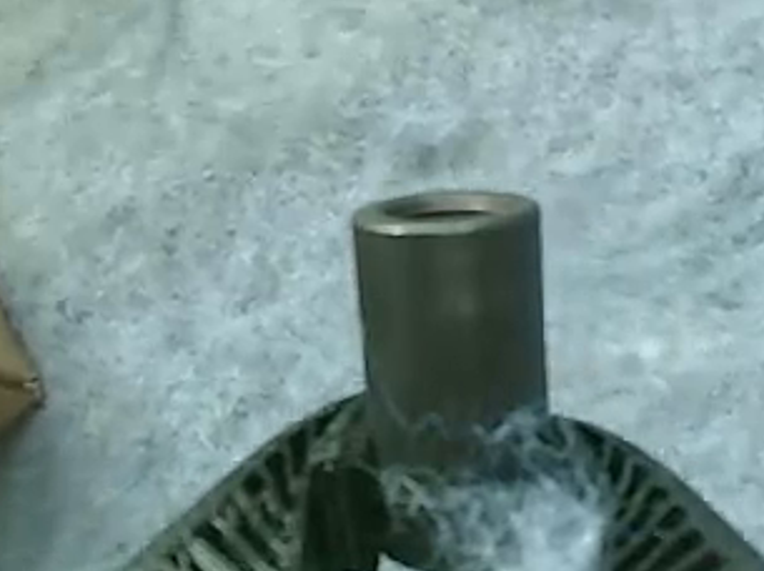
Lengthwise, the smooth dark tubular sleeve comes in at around 3cm.
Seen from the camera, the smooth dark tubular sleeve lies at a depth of 10cm.
